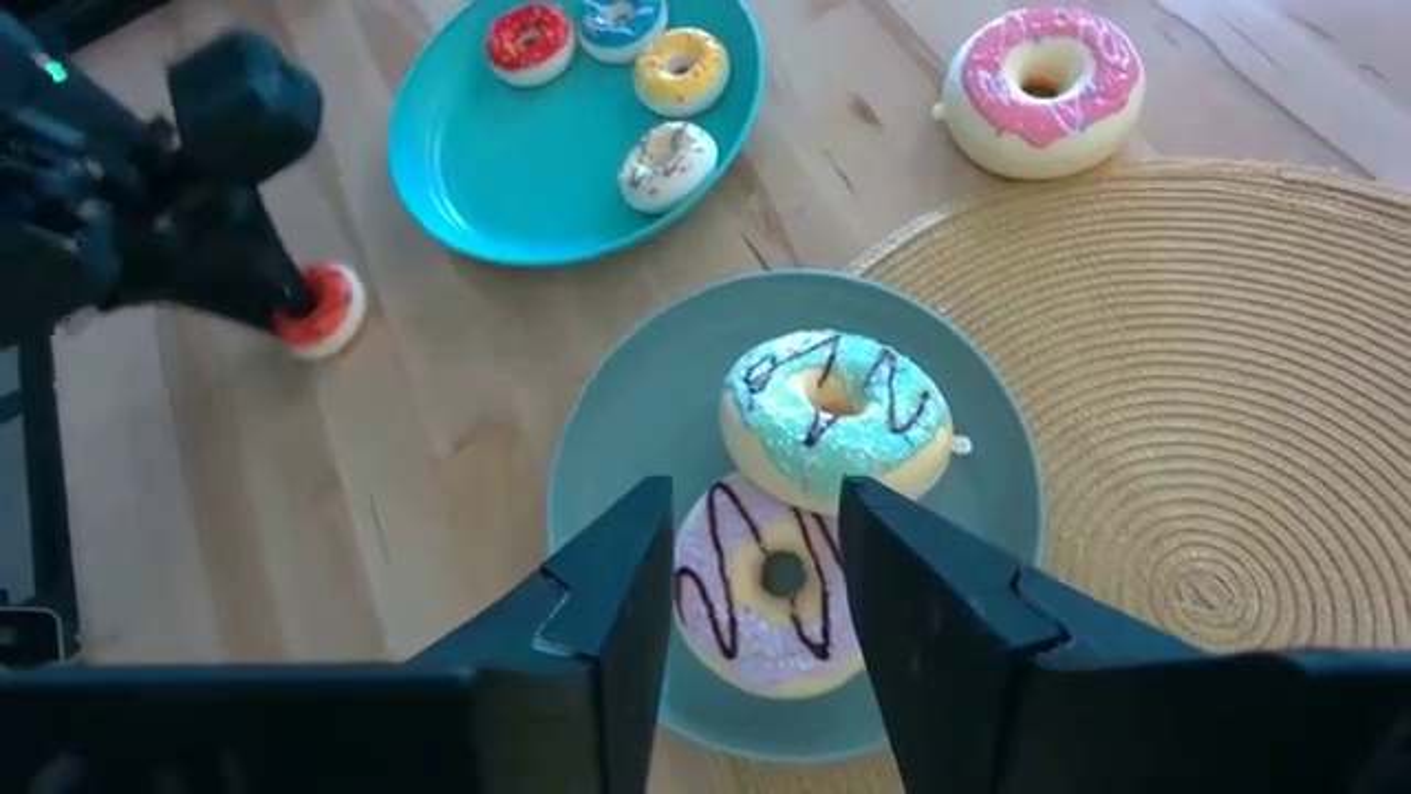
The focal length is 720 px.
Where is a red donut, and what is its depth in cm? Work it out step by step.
Pixel: (536, 34)
Edge pixels: (488, 52), (571, 38)
Size in the image = √((571 - 488)² + (52 - 38)²) = 84 px
Physical size ≈ 4.7 cm
Depth = focal length · physical size / size in the image = 720 · 4.7 / 84 = 40.3 cm
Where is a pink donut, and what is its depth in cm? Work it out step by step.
Pixel: (772, 638)
Edge pixels: (736, 472), (780, 697)
Size in the image = √((780 - 736)² + (697 - 472)²) = 229 px
Physical size ≈ 7.8 cm
Depth = focal length · physical size / size in the image = 720 · 7.8 / 229 = 24.5 cm
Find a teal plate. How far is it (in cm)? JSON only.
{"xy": [644, 426], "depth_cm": 30.6}
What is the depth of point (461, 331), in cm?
35.2
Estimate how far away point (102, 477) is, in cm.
36.3
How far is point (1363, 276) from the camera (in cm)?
28.1
